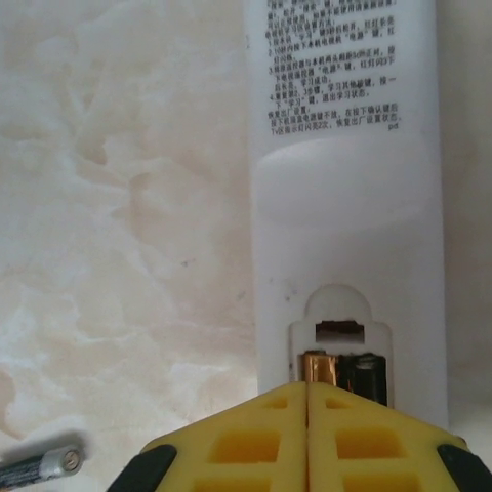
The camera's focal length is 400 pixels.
With pixel columns counted from the left edge, is the copper-ended battery seen at (324, 367)'s column minus the centre column negative or positive? Format: JSON
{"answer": "positive"}
If the white remote control swapped spots with whatever lies at the centre of the frame, would the centre item head right or left? Format: JSON
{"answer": "right"}
Which way should the white remote control slide to get farther from the centre of the photo, left or right? Format: JSON
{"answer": "right"}
With 12 o'clock as straight ahead, which is closer to the direction of the copper-ended battery seen at (324, 367) for a viewer at the camera looking where it looks: 3 o'clock or 9 o'clock? Format: JSON
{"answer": "3 o'clock"}
